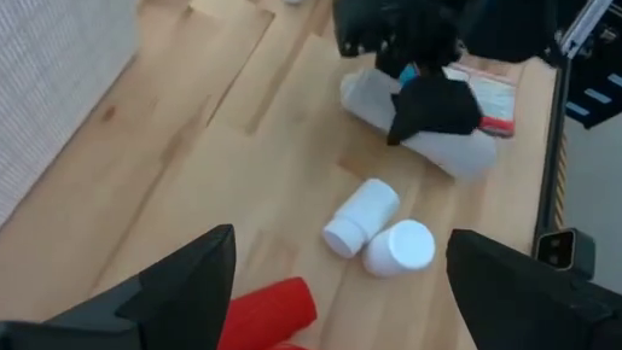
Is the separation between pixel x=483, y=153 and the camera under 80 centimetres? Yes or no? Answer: Yes.
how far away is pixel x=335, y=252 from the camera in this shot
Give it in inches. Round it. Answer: Maybe 14 inches.
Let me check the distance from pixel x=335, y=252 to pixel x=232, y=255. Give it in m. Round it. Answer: Approximately 0.27 metres.
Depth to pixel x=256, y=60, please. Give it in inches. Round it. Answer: Maybe 17 inches.
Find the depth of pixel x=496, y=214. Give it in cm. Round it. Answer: 43 centimetres from the camera.
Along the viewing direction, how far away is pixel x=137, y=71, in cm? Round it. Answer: Roughly 39 centimetres from the viewpoint.
